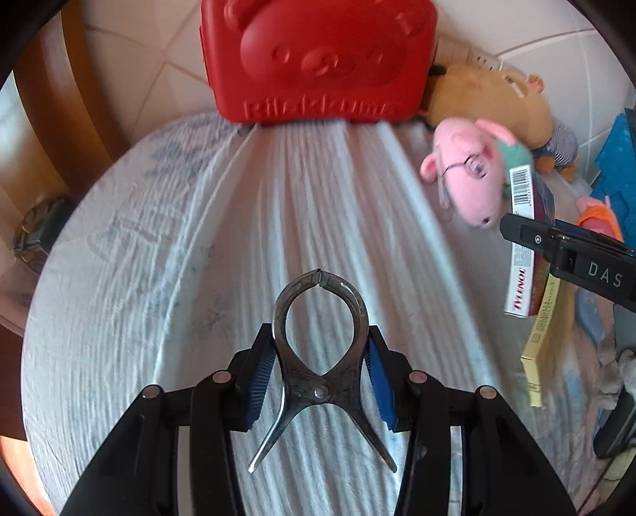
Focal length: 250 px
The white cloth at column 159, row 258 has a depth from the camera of 18.8 cm.
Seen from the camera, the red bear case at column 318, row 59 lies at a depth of 19.0 cm.
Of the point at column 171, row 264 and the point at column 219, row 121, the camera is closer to the point at column 171, row 264.
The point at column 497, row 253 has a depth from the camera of 20.1 cm.
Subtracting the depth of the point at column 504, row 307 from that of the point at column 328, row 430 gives -4.2 cm.
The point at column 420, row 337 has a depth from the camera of 16.1 cm.
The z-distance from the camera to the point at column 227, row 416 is 6.1 cm.
